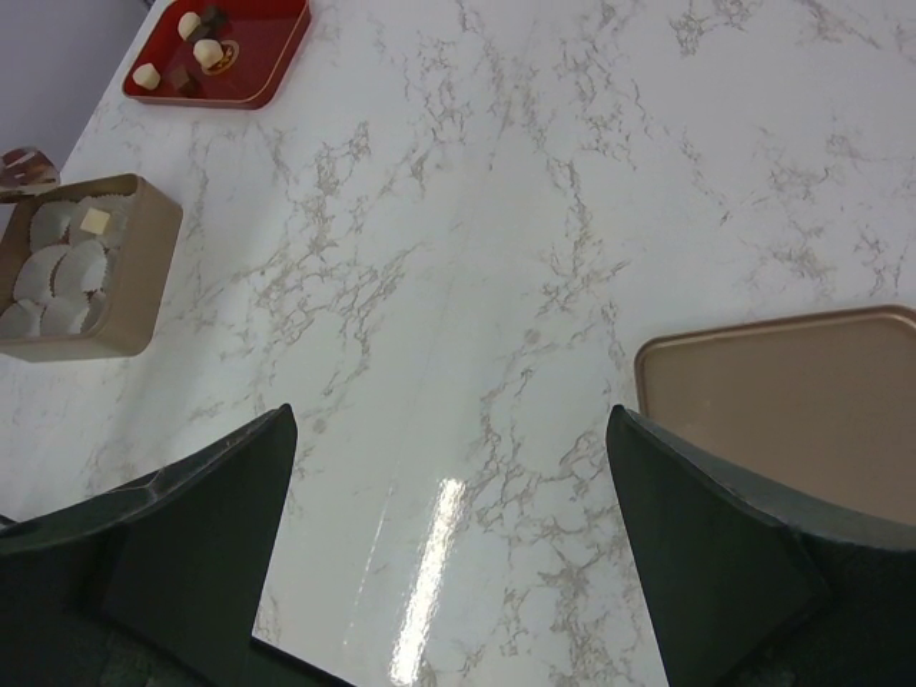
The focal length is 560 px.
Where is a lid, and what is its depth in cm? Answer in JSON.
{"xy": [26, 171], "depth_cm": 55.9}
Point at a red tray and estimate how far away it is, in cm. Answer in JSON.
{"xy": [265, 32], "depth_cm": 68.1}
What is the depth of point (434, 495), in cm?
42.4
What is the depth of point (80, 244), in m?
0.617
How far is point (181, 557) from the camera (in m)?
0.088
